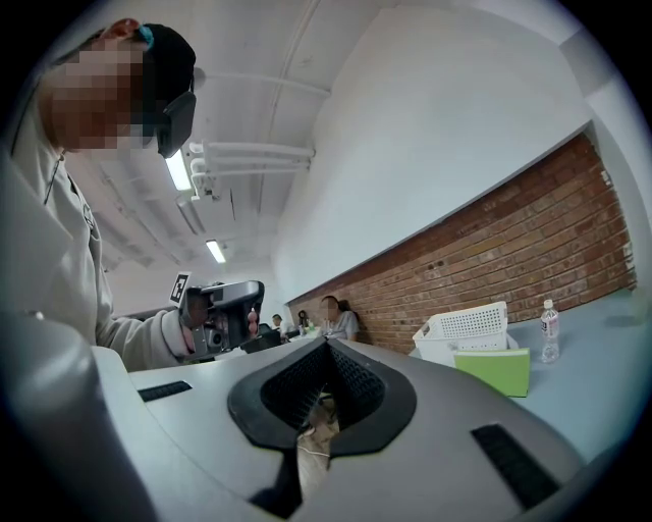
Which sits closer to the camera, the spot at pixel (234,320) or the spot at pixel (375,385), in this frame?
spot at pixel (375,385)
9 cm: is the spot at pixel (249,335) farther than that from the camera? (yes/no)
yes
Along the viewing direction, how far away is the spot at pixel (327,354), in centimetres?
9.8
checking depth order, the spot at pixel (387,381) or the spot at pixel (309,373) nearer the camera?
spot at pixel (387,381)
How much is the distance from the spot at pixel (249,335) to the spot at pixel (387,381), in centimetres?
23.1
